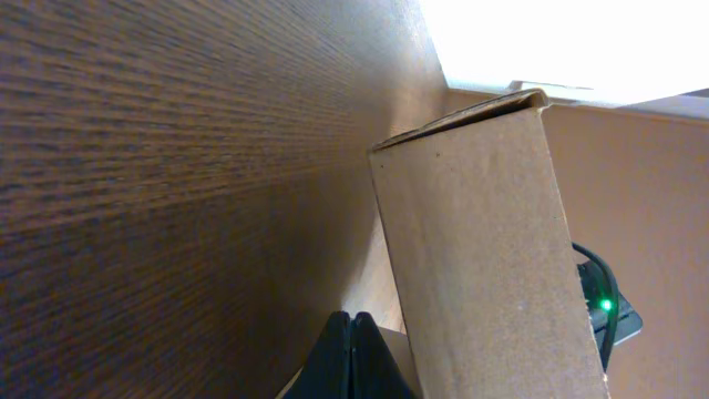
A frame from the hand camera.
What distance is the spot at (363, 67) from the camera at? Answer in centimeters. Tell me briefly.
Roughly 22 cm.
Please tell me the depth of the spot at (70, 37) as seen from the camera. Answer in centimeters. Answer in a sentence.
The depth is 6 cm.
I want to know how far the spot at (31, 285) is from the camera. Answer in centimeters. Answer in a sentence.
Its depth is about 6 cm.
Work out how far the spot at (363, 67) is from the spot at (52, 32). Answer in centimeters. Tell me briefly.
Approximately 18 cm.
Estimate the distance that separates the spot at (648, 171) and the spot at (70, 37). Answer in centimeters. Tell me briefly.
~103 cm
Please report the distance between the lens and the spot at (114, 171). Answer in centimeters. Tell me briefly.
Depth: 8 cm.
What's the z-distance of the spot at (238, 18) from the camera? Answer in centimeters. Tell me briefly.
Maybe 10 cm.
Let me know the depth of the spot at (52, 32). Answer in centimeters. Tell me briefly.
About 6 cm.
